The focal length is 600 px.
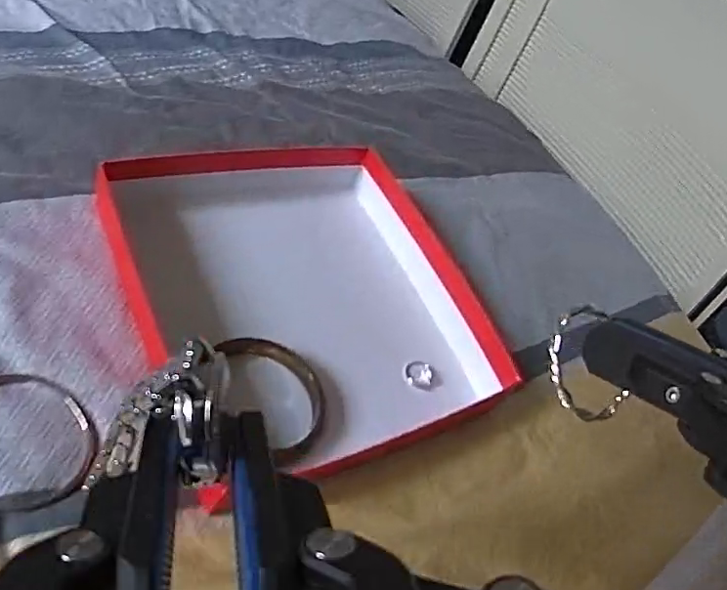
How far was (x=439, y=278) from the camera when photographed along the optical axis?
40.5 centimetres

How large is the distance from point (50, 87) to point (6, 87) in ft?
0.12

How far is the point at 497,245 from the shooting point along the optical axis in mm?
508

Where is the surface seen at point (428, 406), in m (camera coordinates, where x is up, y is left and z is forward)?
(-0.068, -0.041, 0.364)

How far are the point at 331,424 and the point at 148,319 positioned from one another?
116 millimetres

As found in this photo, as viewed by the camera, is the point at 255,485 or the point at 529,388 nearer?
the point at 255,485

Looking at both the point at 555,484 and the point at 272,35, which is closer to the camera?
the point at 555,484

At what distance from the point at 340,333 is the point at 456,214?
0.637 feet

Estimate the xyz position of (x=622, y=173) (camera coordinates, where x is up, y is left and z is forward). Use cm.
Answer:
(26.3, -61.1, 127.5)

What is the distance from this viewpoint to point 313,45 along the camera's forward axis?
66.2 centimetres

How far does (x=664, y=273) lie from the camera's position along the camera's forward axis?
1.23 m

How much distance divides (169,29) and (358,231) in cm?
31.6

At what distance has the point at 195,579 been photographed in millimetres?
238

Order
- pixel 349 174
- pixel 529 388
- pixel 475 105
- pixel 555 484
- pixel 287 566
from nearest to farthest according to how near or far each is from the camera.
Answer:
pixel 287 566 → pixel 555 484 → pixel 529 388 → pixel 349 174 → pixel 475 105

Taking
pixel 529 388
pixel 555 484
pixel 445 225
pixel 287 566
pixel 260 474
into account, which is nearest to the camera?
pixel 287 566

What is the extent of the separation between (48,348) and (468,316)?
0.26 meters

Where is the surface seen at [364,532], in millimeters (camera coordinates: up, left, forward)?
(-119, -5, 288)

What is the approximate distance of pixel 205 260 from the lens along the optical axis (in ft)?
1.18

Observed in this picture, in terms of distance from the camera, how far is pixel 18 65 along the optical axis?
1.361 ft

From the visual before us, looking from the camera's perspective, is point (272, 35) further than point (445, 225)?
Yes

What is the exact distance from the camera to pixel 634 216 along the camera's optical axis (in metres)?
1.27

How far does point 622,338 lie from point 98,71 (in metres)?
0.46

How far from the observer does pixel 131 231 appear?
0.34m
